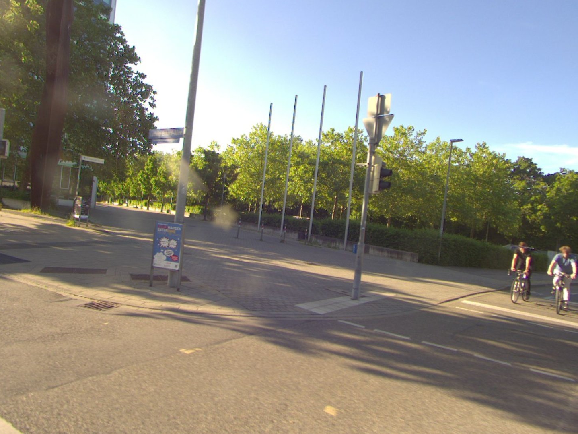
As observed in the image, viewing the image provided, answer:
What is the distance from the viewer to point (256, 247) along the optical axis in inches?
724

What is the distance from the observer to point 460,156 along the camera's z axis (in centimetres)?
4606

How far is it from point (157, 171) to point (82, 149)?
37.9 metres

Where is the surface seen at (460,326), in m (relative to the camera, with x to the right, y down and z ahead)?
(3.34, 2.06, 7.90)

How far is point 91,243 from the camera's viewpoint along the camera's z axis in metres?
13.0

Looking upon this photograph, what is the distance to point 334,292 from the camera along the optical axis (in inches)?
385

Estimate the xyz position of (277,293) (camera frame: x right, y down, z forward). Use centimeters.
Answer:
(-25, 158, 852)

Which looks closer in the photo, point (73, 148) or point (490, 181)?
point (73, 148)

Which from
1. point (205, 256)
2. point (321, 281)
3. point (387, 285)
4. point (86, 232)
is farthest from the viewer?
point (86, 232)

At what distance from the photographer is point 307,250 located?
68.3 feet

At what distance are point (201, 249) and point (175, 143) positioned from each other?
295 inches

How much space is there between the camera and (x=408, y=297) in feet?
34.2

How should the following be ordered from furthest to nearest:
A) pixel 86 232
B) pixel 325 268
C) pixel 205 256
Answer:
pixel 86 232, pixel 325 268, pixel 205 256

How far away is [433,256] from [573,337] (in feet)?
42.2

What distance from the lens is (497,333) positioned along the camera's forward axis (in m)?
7.64

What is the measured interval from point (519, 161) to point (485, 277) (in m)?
55.8

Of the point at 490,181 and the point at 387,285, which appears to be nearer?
the point at 387,285

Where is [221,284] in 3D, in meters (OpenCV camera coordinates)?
(-1.51, 1.45, 8.81)

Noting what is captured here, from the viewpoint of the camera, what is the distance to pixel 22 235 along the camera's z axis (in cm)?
1325

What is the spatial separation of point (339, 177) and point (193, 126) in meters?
33.4

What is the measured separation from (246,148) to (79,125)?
28.1m

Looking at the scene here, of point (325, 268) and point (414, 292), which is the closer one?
point (414, 292)

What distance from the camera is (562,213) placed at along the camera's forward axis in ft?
95.5
